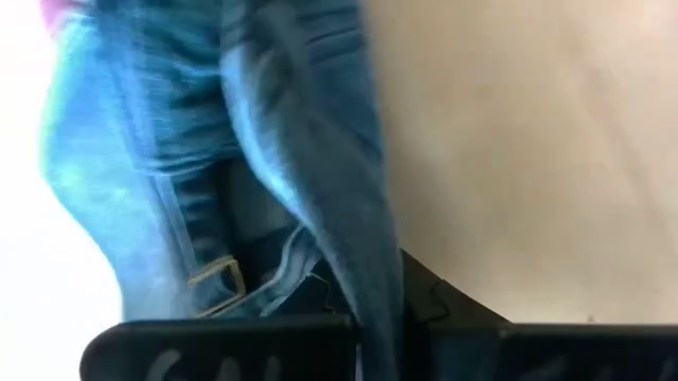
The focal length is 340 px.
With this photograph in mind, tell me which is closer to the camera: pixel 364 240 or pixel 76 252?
pixel 364 240

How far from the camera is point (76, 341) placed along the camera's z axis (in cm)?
20.1

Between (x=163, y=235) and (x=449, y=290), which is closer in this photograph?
(x=449, y=290)

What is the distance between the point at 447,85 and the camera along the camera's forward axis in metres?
0.113

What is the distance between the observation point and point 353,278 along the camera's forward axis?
0.075 meters

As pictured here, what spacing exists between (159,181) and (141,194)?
0.041 ft

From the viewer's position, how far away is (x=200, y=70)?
0.460 feet

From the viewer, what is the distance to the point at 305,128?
0.399 feet

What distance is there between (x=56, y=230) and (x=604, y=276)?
266mm

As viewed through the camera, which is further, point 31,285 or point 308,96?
point 31,285

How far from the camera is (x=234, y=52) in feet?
0.421

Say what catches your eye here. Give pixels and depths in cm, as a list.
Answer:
- brass buckle strap [217,280]: 14.5 cm

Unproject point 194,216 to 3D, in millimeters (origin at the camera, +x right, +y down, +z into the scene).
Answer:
(-64, 10, 148)

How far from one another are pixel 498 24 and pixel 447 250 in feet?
0.244

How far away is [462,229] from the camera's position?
0.379ft

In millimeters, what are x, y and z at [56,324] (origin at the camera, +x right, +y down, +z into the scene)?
(-175, 80, 208)

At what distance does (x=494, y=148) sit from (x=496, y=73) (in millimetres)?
24

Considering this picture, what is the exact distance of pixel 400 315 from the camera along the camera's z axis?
69 mm
